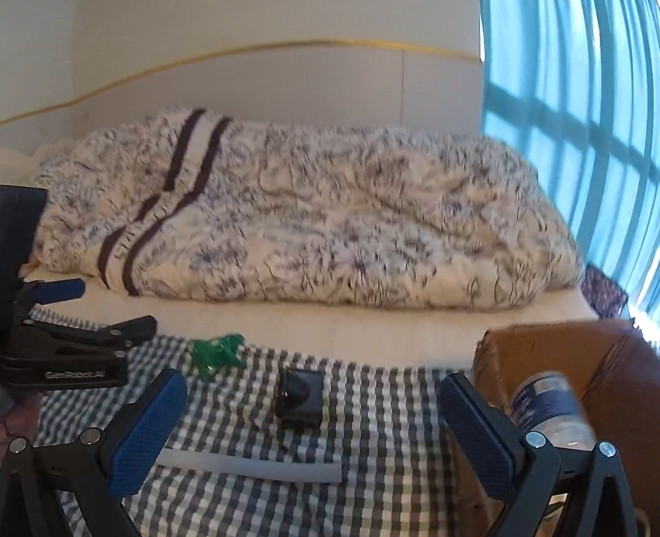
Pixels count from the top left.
<question>Is the camera closer to point (330, 184) than to the bottle at (549, 410)? Yes or no?</question>
<answer>no</answer>
<question>I'm trying to figure out if the cardboard box at (536, 343) or point (372, 170) is closer to the camera. Which?</question>
<answer>cardboard box at (536, 343)</answer>
<question>distance camera the white strip at (249, 467)
In m, please.</question>
<answer>0.252</answer>
<question>Seen from the camera, which is farther off, point (267, 44) or point (244, 291)?</question>
<answer>point (267, 44)</answer>
<question>please estimate depth for point (353, 113)
In m, please.</question>
<answer>1.054</answer>
<question>I need the actual distance from the cardboard box at (536, 343) to the white strip at (249, 467), not the on-screen one. In m, please.</question>
<answer>0.302</answer>
